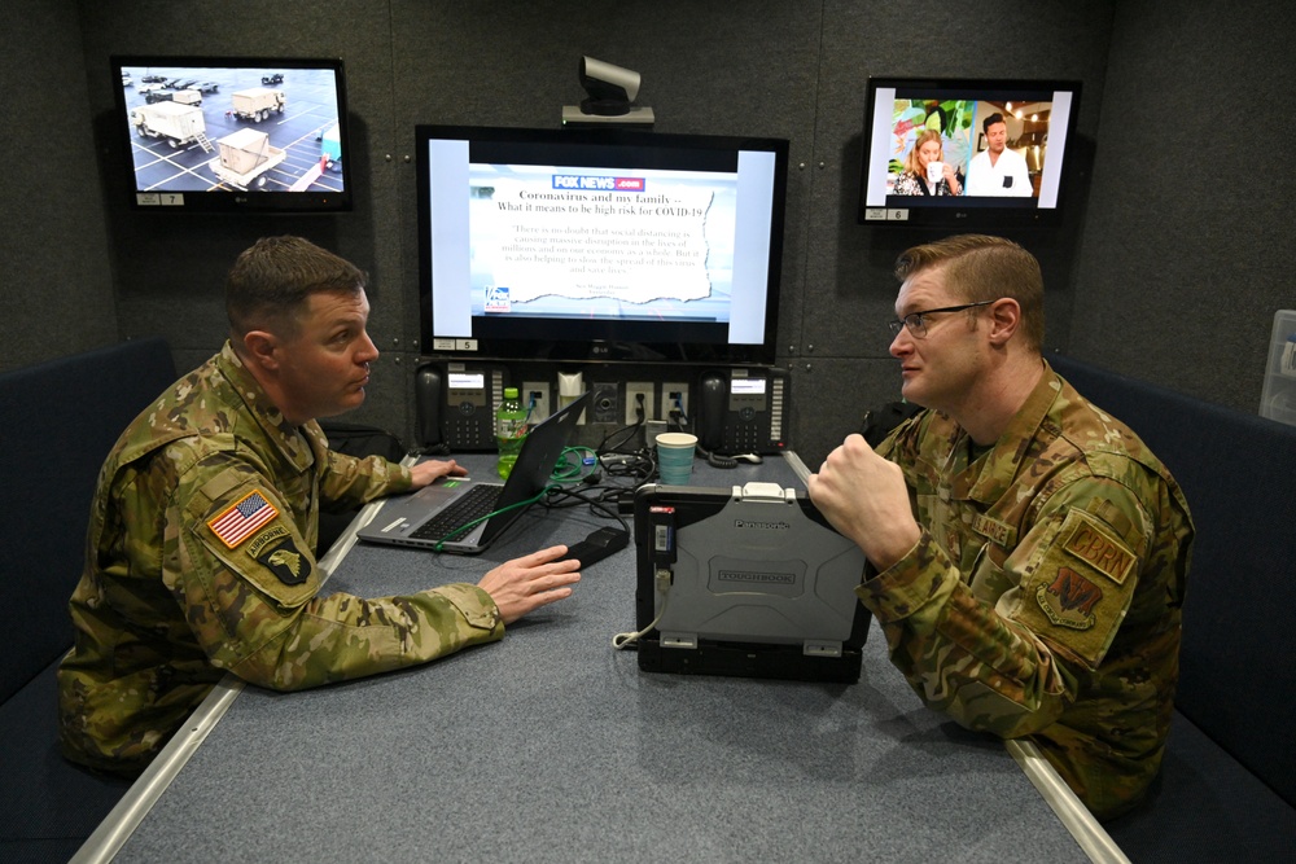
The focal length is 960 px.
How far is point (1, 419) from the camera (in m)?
1.40
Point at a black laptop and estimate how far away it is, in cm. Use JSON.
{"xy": [747, 584], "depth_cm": 107.7}
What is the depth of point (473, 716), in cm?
104.7
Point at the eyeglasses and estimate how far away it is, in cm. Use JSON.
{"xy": [920, 319], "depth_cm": 131.7}
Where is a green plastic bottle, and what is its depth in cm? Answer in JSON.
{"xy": [509, 430], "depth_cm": 186.7}
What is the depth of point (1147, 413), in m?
1.51
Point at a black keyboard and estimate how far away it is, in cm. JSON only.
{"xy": [460, 513], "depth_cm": 157.0}
